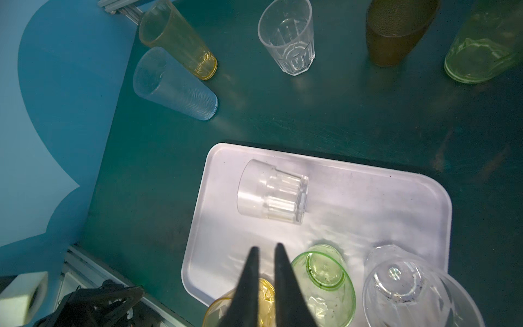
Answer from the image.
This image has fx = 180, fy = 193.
> To set a cup down as far from the tall blue tumbler as possible, which side of the image should it go on, left or right?
Right
> If horizontal pixel positions are counted from the image's right edge, is the tall blue tumbler's value smaller or larger than the gripper's?
Larger
